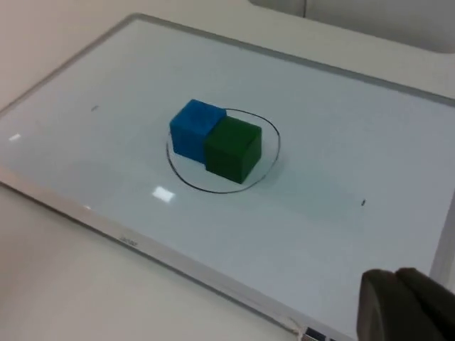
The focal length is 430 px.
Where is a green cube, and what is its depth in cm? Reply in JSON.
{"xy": [232, 145], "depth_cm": 47.0}
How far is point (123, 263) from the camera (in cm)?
43.9
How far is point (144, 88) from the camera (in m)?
0.630
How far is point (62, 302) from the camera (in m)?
0.414
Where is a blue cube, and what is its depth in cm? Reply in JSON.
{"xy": [196, 120], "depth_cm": 49.8}
